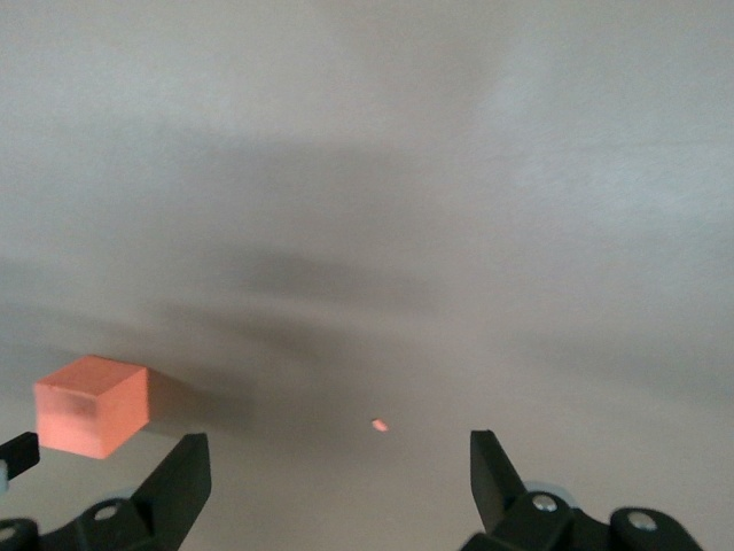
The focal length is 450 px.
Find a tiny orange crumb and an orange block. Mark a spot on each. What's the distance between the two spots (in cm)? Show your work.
Tiny orange crumb: at (381, 426), depth ≈ 38.9 cm
Orange block: at (92, 404), depth ≈ 35.1 cm
Offset across the image ≈ 23.4 cm
Depth offset = 38.9 − 35.1 = 3.8 cm
Total distance = √(offset across the image² + depth offset²) = √(23.4² + 3.8²) = 23.7 cm
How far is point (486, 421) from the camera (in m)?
0.371
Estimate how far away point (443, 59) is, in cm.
30.9
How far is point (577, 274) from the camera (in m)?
0.330
